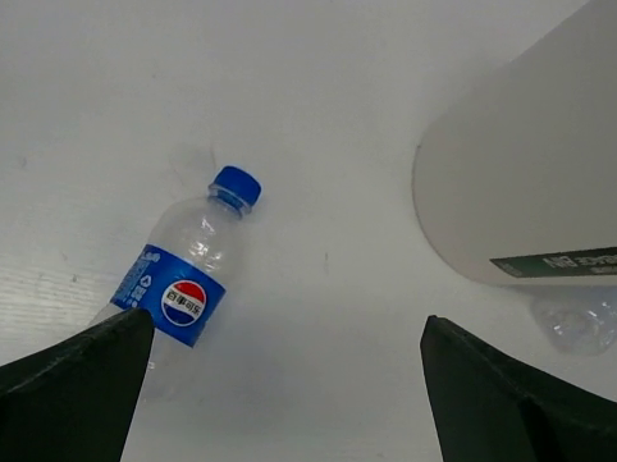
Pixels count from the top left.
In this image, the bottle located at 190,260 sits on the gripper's left.
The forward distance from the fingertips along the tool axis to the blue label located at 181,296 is 8.7 centimeters.
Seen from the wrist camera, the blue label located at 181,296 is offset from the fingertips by 6.5 centimeters to the left.
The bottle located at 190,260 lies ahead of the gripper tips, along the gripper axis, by 10.5 centimeters.
